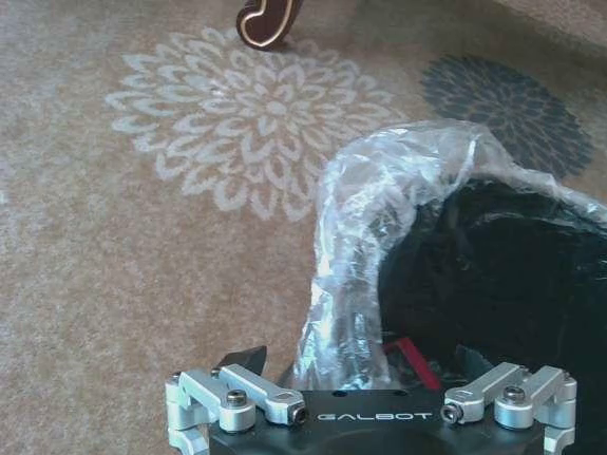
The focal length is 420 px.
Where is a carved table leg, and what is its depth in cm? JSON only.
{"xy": [264, 18], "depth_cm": 67.7}
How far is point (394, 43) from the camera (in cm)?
86.0
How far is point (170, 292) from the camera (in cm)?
43.3
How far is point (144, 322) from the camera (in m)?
0.410
